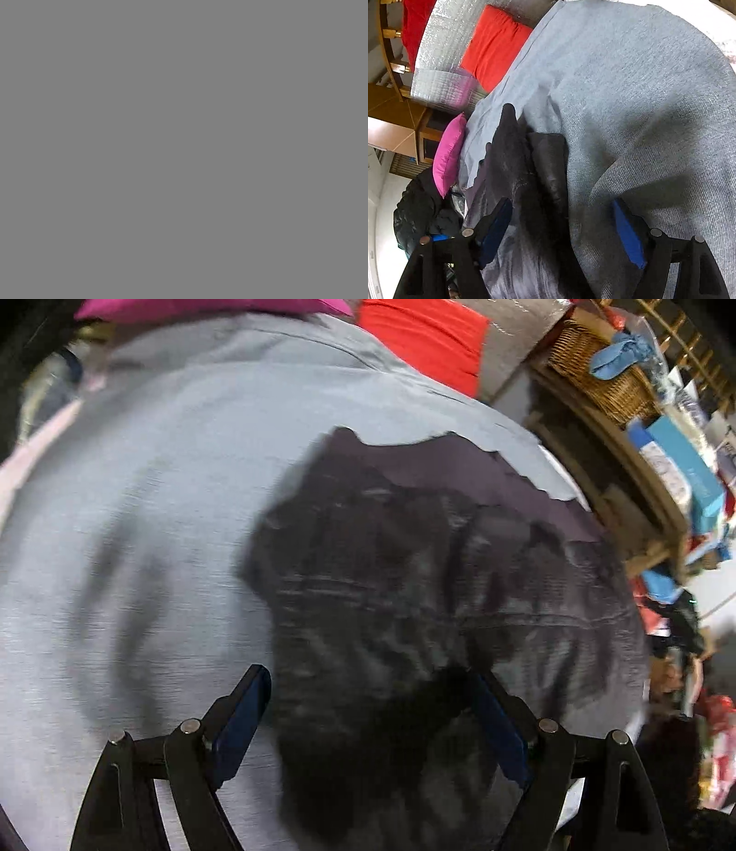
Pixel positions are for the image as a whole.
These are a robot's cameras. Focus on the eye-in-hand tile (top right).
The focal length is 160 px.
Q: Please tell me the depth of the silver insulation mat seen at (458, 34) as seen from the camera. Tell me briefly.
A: The z-distance from the camera to the silver insulation mat seen at (458, 34) is 0.637 metres.
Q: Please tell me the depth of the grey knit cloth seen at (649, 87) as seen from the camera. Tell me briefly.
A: The z-distance from the camera to the grey knit cloth seen at (649, 87) is 0.112 metres.
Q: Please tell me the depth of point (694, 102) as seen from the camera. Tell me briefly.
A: The z-distance from the camera to point (694, 102) is 0.075 metres.
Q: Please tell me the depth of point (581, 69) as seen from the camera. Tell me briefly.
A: The z-distance from the camera to point (581, 69) is 0.197 metres.
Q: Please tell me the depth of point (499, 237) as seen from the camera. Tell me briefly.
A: The z-distance from the camera to point (499, 237) is 0.091 metres.
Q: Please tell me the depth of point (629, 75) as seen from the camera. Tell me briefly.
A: The z-distance from the camera to point (629, 75) is 0.132 metres.
